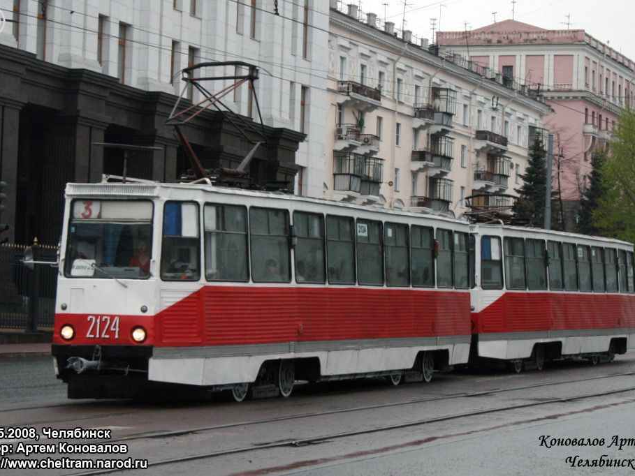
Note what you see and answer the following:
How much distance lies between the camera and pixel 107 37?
37.8 m

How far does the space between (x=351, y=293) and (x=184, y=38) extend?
2464 cm

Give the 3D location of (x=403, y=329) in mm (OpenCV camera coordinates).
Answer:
(1426, 1524, 20260)

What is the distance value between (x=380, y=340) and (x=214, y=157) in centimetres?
2474

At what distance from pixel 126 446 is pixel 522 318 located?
47.2 ft

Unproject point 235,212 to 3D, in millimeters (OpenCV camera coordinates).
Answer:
(-1074, -335, 16051)

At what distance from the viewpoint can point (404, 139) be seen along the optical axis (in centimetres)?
6517

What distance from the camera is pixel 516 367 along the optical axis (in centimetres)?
2477

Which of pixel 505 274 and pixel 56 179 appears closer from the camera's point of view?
pixel 505 274

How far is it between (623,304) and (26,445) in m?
21.8

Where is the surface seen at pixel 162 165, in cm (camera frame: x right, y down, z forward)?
(-514, -242, 4049)

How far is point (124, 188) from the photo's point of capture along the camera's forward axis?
1530cm

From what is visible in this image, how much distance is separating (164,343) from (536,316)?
12.2 m

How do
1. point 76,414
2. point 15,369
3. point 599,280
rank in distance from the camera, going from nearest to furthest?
point 76,414
point 15,369
point 599,280

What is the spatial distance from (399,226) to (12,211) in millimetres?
16671

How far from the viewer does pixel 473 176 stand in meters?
74.3

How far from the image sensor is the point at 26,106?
3532 centimetres

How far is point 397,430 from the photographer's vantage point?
13.7 metres

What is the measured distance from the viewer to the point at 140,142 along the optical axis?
39.6 m

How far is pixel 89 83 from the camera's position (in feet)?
118

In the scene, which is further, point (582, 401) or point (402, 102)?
point (402, 102)

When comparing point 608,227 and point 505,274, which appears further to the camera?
point 608,227

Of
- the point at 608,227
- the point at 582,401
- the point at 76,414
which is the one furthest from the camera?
the point at 608,227
